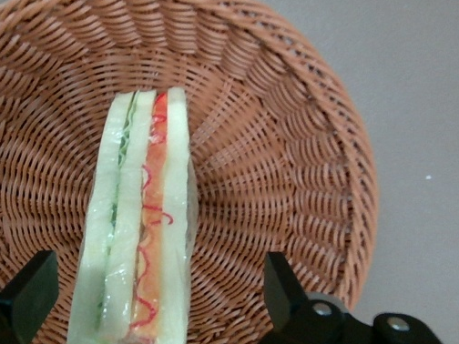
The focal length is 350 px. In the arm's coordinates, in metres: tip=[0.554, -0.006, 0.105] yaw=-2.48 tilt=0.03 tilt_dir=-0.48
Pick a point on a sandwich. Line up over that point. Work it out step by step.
Sandwich: at (139, 221)
Spot straight below the gripper: (163, 256)
Error right in the image ≈ -0.011 m
Error up in the image ≈ 0.015 m
Image right, in the arm's axes = (cos(yaw), sin(yaw)) = (cos(-2.48), sin(-2.48)) = (-0.789, -0.614)
Image up, in the arm's axes = (-sin(yaw), cos(yaw)) = (0.614, -0.789)
Move = error right × image right + error up × image up = -0.011 × (-0.789, -0.614) + 0.015 × (0.614, -0.789) = (0.018, -0.005) m
New position = tip + move = (0.554, -0.006) + (0.018, -0.005) = (0.572, -0.011) m
Distance to move = √(0.018² + (-0.005)²) = 0.019 m
Already lined up (within 0.02 m)? 0.019 < 0.02, so yes
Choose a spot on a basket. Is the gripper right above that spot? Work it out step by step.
Basket: at (279, 131)
Spot straight below the gripper: (163, 256)
Error right in the image ≈ 0.074 m
Error up in the image ≈ 0.049 m
Image right, in the arm's axes = (cos(yaw), sin(yaw)) = (cos(-2.48), sin(-2.48)) = (-0.789, -0.614)
Image up, in the arm's axes = (-sin(yaw), cos(yaw)) = (0.614, -0.789)
Move = error right × image right + error up × image up = 0.074 × (-0.789, -0.614) + 0.049 × (0.614, -0.789) = (-0.028, -0.084) m
New position = tip + move = (0.554, -0.006) + (-0.028, -0.084) = (0.526, -0.090) m
Distance to move = √((-0.028)² + (-0.084)²) = 0.089 m
Lined up (within 0.02 m)? 0.089 ≥ 0.02, so no
